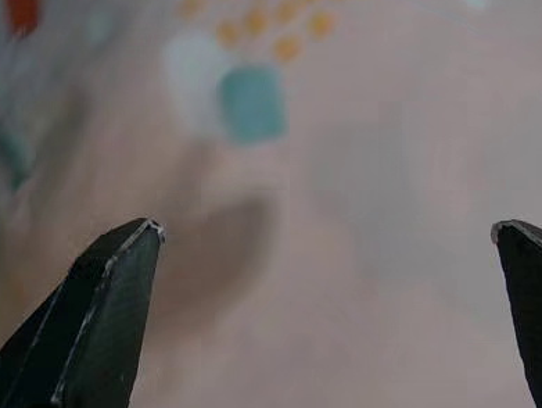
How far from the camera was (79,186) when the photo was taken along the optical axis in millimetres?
188

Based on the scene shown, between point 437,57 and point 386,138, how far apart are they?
1.54 inches

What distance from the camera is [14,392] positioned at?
7.0 cm

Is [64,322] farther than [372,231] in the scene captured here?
No

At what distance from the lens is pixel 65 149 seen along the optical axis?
19.2cm

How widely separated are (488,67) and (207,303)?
0.134 m

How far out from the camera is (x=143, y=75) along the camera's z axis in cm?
17.9

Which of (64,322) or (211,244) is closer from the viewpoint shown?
(64,322)

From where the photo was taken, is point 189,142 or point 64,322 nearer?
point 64,322

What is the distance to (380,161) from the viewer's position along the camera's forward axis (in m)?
0.184

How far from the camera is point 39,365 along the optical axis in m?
0.072

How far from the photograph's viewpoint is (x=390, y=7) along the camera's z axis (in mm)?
193

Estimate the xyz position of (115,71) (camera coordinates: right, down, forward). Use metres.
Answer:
(-0.051, -0.043, 0.182)

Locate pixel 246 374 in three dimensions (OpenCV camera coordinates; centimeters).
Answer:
(-0.8, 5.2, 17.7)

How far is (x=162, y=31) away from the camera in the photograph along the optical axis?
17.9 centimetres

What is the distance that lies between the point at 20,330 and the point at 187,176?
0.332 feet

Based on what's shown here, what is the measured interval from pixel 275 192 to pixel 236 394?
0.208 ft

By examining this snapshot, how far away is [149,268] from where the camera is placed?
0.361ft

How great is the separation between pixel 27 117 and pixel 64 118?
3.0cm

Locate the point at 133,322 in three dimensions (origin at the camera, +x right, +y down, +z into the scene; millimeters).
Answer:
(-24, 21, 100)

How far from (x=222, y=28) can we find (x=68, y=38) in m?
0.057
